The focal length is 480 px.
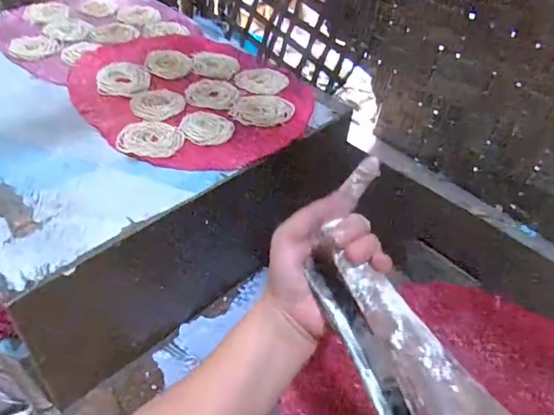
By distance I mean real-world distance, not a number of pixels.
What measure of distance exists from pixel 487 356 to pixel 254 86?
49.2 centimetres

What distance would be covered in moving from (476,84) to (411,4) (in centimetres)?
16.7

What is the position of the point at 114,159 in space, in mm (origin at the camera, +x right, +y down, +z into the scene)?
(-199, -59, 586)

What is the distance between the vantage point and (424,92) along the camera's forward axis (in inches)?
32.83

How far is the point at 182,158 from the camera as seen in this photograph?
0.61m

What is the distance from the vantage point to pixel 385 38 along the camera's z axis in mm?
831

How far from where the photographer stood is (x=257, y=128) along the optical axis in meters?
0.66

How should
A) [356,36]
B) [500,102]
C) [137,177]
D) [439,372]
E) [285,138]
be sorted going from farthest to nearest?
1. [356,36]
2. [500,102]
3. [285,138]
4. [137,177]
5. [439,372]

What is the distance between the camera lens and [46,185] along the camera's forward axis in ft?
1.77

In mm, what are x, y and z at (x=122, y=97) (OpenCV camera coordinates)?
(-222, -158, 686)

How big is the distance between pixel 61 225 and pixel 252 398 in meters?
0.30

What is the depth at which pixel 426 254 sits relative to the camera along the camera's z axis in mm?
751

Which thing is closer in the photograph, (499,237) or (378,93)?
(499,237)

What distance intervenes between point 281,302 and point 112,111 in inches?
16.94

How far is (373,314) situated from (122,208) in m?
0.33

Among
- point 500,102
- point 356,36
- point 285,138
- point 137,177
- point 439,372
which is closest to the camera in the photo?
point 439,372

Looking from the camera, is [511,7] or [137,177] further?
[511,7]

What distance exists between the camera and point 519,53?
68.0cm

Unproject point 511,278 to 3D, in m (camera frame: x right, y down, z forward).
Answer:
(0.344, 0.105, 0.700)

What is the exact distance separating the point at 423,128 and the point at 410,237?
22.9 cm

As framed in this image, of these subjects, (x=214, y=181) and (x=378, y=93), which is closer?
(x=214, y=181)

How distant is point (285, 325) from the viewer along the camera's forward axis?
1.147 ft

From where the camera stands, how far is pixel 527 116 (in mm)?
715
